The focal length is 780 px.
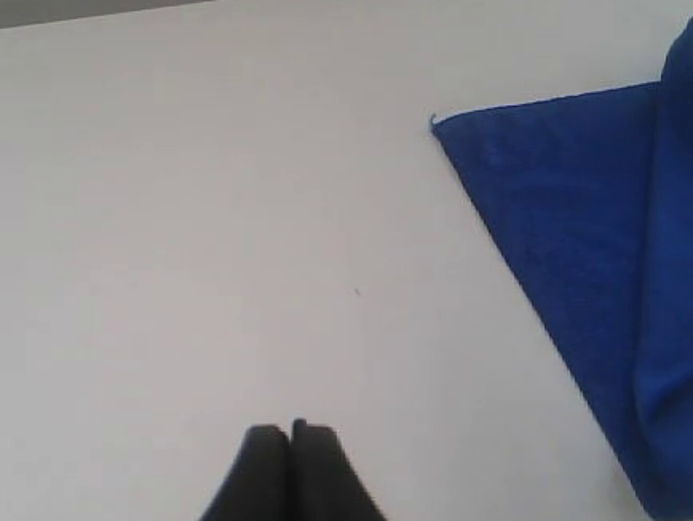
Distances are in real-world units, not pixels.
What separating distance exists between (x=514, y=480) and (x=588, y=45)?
1.251 ft

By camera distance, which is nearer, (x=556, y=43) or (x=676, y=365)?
(x=676, y=365)

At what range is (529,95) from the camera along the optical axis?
22.55 inches

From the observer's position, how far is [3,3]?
70.4 cm

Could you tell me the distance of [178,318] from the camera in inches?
16.58

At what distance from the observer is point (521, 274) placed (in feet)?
1.474

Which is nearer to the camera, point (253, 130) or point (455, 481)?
point (455, 481)

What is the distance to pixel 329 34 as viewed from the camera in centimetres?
63.1

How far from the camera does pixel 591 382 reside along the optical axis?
39.7 centimetres

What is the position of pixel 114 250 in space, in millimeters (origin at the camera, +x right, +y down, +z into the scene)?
(-138, -6, 457)

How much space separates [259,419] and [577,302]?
7.17 inches

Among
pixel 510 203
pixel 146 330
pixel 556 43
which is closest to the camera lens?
pixel 146 330

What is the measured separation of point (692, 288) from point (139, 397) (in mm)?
295

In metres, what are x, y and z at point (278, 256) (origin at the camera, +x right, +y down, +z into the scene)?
(-0.040, -0.002, 0.458)

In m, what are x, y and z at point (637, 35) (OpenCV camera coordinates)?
(0.220, -0.170, 0.628)

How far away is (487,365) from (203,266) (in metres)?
0.168

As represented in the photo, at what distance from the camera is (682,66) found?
0.551 metres

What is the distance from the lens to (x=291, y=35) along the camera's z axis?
62.9 centimetres

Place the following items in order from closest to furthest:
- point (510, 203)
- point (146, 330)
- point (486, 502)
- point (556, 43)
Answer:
point (486, 502), point (146, 330), point (510, 203), point (556, 43)

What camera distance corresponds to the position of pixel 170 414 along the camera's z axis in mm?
378

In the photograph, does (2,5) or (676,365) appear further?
(2,5)

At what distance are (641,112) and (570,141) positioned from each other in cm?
6.0

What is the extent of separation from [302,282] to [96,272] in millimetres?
120
